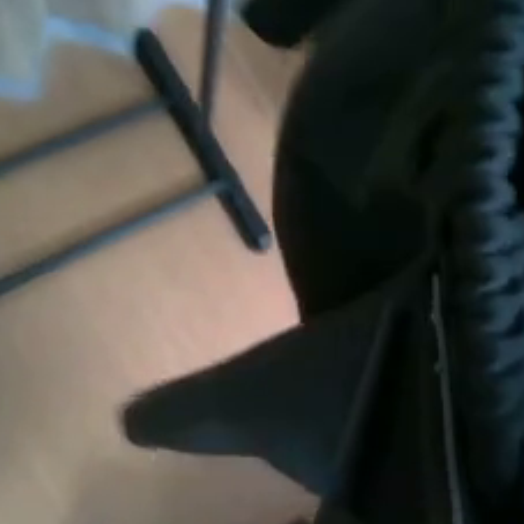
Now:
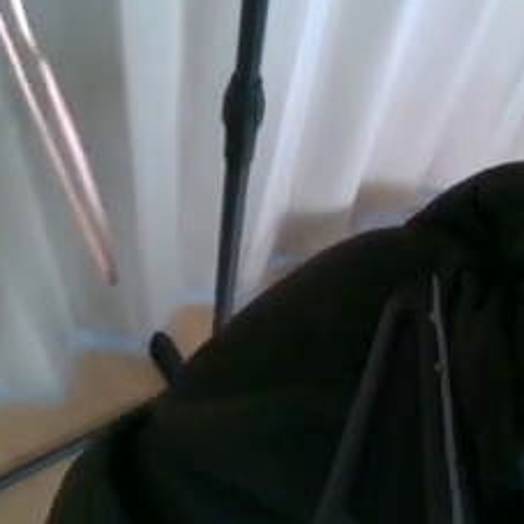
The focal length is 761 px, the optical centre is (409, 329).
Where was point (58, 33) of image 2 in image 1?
out of view
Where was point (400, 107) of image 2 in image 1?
out of view
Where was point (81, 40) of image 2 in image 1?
out of view
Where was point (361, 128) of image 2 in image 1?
out of view
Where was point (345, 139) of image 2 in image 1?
out of view
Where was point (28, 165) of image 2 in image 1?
out of view
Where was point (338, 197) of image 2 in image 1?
out of view
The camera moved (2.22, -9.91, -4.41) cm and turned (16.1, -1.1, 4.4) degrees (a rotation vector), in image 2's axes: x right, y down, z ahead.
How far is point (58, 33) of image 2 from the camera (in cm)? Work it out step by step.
Same point in image 1: out of view, so can't triangulate
Depth ≈ 73.2 cm
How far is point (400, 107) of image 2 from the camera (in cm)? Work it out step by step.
Same point in image 1: out of view, so can't triangulate
Depth ≈ 121.8 cm
